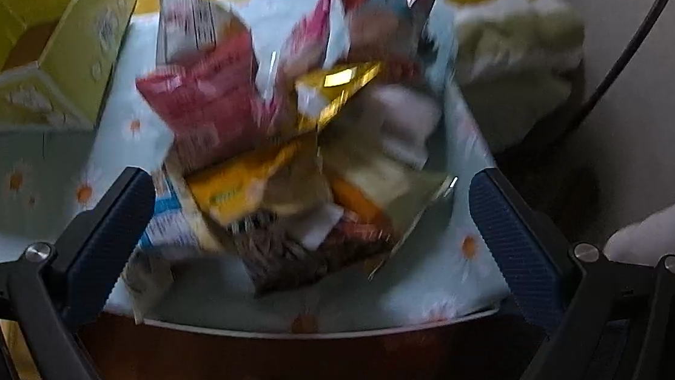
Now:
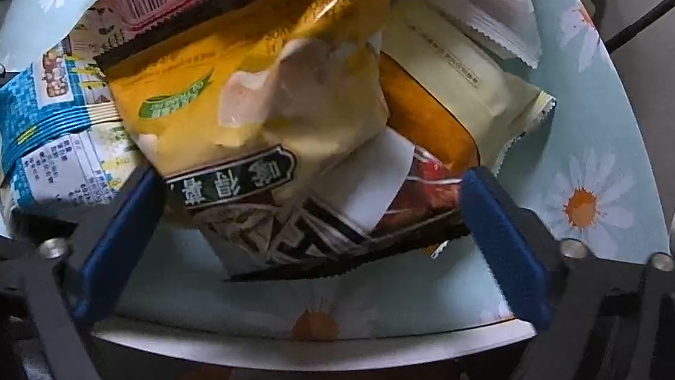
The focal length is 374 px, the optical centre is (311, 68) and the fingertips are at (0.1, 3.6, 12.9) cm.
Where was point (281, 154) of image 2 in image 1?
[270, 212]
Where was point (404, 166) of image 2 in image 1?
[333, 220]
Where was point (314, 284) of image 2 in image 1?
[304, 297]
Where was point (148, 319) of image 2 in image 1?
[209, 325]
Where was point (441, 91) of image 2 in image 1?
[363, 184]
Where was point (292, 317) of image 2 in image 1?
[290, 318]
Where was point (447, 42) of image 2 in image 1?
[368, 157]
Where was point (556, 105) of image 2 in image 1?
[456, 184]
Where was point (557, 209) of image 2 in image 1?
[458, 249]
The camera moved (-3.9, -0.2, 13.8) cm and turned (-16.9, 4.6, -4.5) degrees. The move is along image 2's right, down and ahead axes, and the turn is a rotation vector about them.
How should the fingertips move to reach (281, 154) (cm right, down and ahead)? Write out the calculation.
Match in image 1: (270, 212)
Lens distortion: too large to triangulate
Estimated depth: about 9.8 cm
Right of the camera = (x - centre x) * depth / focal length = (281 - 311) * 9.8 / 374 = -0.8 cm
Down from the camera = (y - centre y) * depth / focal length = (154 - 68) * 9.8 / 374 = 2.3 cm
From the fingertips = (right, down, depth) - fingertips = (-0.8, 2.3, 9.8) - (0.1, 3.6, 12.9) = (-0.9, -1.3, -3.1) cm
Would the fingertips close on that exact spot? no
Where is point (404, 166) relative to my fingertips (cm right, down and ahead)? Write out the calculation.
Match in image 1: (333, 220)
Lens distortion: small
With the camera's turn undone = (333, 220) rotated by (16.9, -4.6, 4.5) degrees = (295, 102)
Parallax in x = 295 - 404 = -109 px
Pixels from centre = 295 - 311 = -16 px
Depth = (focal length * move right - pixels from centre * move ahead) / parallax = (374 * (-3.9) - (-16) * 13.8) / (-109) = (-1458.6 - (-220.8)) / (-109) = -1237.8 / (-109) = 11.4 cm
Right of the camera: about 3.0 cm
Down from the camera: about 3.1 cm
From the fingertips = (right, down, depth) - fingertips = (3.0, 3.1, 11.4) - (0.1, 3.6, 12.9) = (2.9, -0.5, -1.5) cm
Would the fingertips close on that exact spot? maybe
